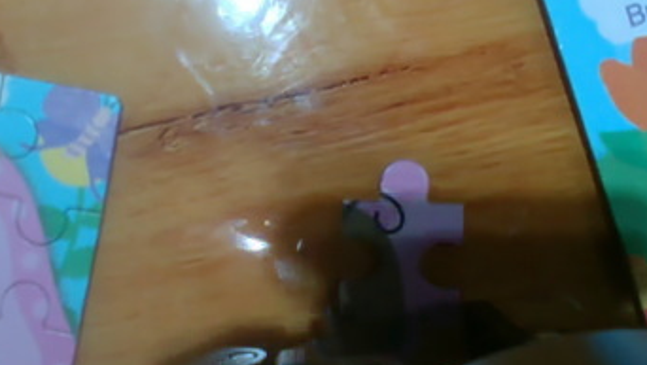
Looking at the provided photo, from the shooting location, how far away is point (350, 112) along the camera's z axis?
21.7 centimetres

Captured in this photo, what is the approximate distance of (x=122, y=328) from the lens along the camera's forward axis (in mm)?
218

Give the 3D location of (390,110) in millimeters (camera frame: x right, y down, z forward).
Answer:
(17, -18, 218)

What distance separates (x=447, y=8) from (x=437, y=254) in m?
0.062

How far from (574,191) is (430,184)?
0.120ft

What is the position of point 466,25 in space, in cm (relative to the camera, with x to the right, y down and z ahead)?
(3.6, -4.0, 21.7)

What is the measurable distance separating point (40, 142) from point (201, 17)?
51 millimetres

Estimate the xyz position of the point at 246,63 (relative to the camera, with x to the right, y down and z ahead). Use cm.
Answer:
(-1.9, -3.0, 21.4)

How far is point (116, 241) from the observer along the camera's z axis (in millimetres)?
216

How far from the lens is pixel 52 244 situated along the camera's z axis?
21.3 centimetres

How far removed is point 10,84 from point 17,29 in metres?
0.014

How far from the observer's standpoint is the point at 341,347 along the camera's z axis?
0.222 meters

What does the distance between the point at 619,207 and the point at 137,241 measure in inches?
4.81

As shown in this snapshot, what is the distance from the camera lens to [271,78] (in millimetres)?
215

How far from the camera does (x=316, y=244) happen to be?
0.220 meters

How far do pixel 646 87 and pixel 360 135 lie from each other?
0.236ft

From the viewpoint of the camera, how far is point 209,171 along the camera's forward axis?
0.708 ft

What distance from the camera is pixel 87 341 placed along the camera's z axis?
21.8 cm
